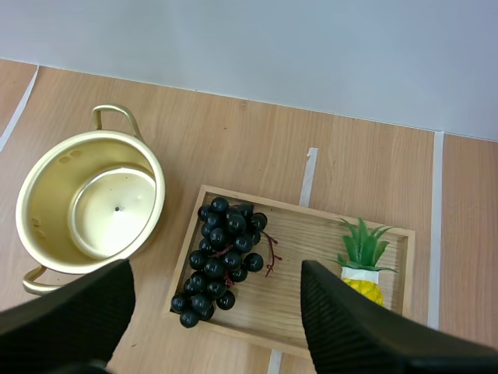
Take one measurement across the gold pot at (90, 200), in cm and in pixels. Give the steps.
Actual span ~ 16.5 cm
Opposite edges: (16, 224), (158, 161)
Span in pixels = sqrt((158 - 16)**2 + (224 - 161)**2) = 155 px
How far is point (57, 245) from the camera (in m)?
0.35
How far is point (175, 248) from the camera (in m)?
0.38
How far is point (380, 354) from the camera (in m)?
0.06
